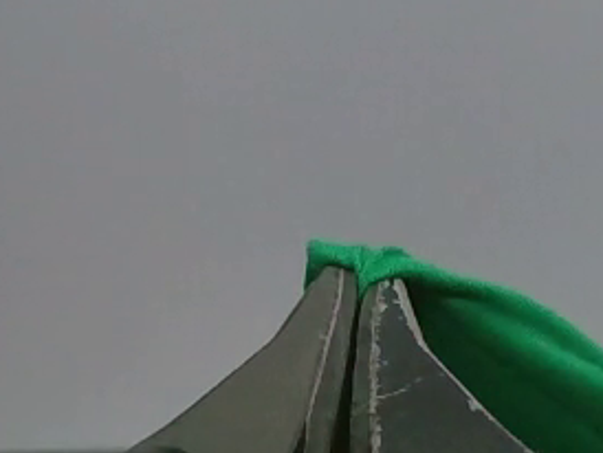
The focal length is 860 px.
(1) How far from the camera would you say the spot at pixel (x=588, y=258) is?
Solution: Somewhere near 76.3 cm.
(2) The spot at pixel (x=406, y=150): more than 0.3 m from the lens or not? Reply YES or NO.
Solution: YES
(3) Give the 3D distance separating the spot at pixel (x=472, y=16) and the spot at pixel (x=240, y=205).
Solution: Straight line: 23.7 cm.
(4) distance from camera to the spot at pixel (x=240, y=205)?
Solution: The spot at pixel (x=240, y=205) sits about 70.0 cm away.
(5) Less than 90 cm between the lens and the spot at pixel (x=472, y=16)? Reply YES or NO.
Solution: YES
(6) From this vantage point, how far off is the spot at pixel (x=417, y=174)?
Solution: Depth: 70.4 cm.
